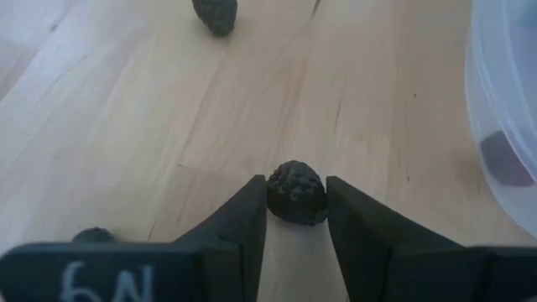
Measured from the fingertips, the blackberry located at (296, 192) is two centimetres away.
